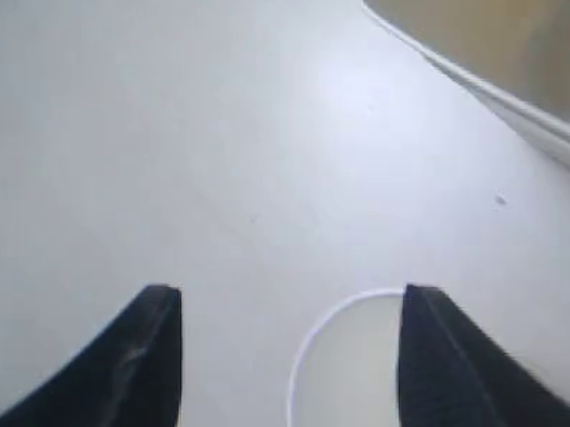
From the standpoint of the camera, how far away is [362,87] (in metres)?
0.370

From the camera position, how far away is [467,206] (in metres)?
0.322

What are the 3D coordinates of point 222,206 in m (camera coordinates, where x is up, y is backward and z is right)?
(0.004, -0.403, -0.036)

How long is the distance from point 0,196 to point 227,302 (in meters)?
0.235

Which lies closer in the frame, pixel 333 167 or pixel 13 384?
pixel 333 167

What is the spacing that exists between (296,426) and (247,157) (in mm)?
187

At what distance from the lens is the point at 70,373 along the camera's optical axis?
0.089m

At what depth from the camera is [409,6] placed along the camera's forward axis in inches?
9.73

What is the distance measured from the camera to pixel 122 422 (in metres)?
0.086

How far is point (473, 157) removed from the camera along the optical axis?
32.6 centimetres

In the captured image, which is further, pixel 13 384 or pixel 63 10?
pixel 63 10

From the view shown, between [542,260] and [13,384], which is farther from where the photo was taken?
[13,384]

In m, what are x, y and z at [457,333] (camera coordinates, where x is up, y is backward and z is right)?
(-0.017, -0.100, 0.024)

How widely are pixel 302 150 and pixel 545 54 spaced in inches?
5.23

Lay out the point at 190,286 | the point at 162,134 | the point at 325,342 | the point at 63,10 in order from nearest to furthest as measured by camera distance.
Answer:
1. the point at 325,342
2. the point at 190,286
3. the point at 162,134
4. the point at 63,10

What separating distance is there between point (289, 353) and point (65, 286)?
179 millimetres

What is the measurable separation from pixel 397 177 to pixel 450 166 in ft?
0.090

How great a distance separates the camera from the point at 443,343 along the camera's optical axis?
0.097m

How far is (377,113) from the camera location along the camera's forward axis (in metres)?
0.361

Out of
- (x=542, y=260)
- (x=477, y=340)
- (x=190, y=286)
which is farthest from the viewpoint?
(x=190, y=286)

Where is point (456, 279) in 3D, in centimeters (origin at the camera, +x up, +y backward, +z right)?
(-2.9, -31.8, 7.7)

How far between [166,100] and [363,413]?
258mm

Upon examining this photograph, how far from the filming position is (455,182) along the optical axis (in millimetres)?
329
